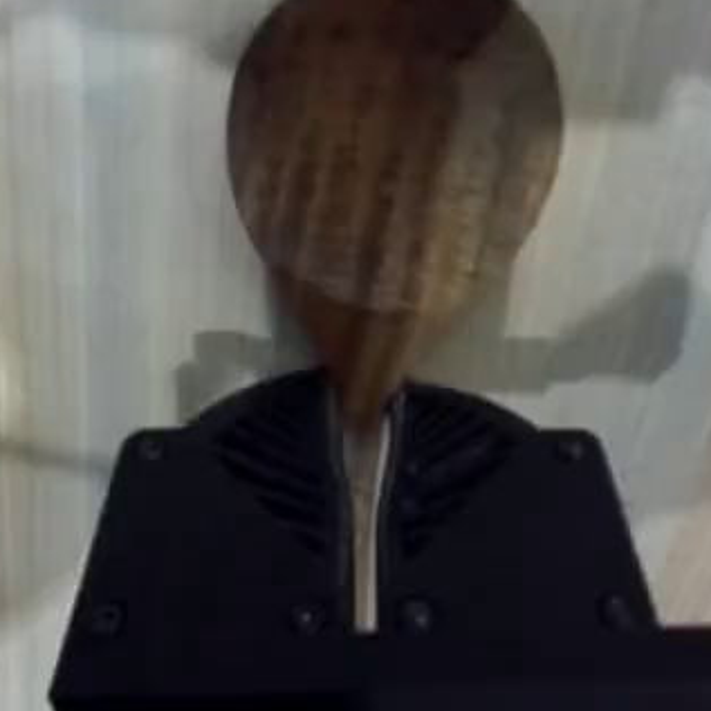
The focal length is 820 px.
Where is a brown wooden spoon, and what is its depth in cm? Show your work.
Location: (395, 108)
Endpoints: (246, 52), (503, 270)
Size in pixels = sqrt((503 - 246)**2 + (270 - 52)**2) = 337 px
Physical size ~ 7.7 cm
Distance from the camera = focal length * physical size / size in pixels = 820 * 7.7 / 337 = 18.7 cm
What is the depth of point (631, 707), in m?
0.10
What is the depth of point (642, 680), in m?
0.10
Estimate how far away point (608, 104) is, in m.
0.18
